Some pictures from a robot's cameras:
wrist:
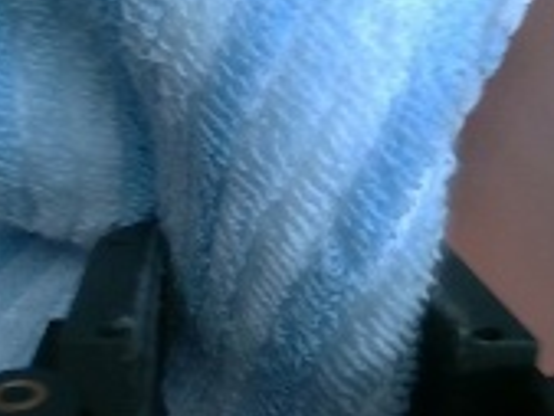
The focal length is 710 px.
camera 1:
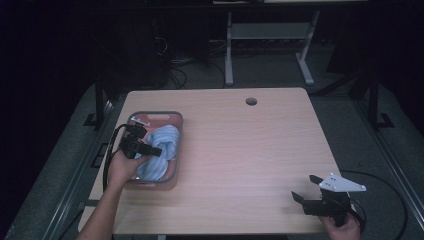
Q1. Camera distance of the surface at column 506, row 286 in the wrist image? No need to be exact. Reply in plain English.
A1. The range from the camera to the surface at column 506, row 286 in the wrist image is 17 cm.

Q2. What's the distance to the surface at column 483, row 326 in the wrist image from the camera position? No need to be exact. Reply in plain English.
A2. In camera coordinates, the surface at column 483, row 326 in the wrist image has a depth of 8 cm.

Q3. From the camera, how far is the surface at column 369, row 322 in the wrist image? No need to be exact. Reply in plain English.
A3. The estimated depth of the surface at column 369, row 322 in the wrist image from the camera is 8 cm.

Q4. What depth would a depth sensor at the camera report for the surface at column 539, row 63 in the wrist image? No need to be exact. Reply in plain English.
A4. The depth at the surface at column 539, row 63 in the wrist image is 14 cm.

